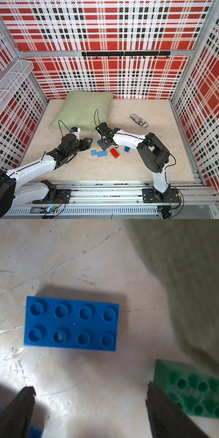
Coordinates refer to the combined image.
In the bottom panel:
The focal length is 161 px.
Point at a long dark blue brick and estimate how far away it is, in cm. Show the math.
Pixel: (71, 324)
Edge pixels: (25, 320), (117, 327)
Size in the image = √((117 - 25)² + (327 - 320)²) = 92 px
Real size ≈ 6.5 cm
Distance = focal length · real size / size in the image = 161 · 6.5 / 92 = 11.4 cm
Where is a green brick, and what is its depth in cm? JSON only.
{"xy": [200, 390], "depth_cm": 11.9}
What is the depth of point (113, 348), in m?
0.116
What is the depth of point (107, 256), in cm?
13.1
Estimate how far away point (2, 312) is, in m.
0.126
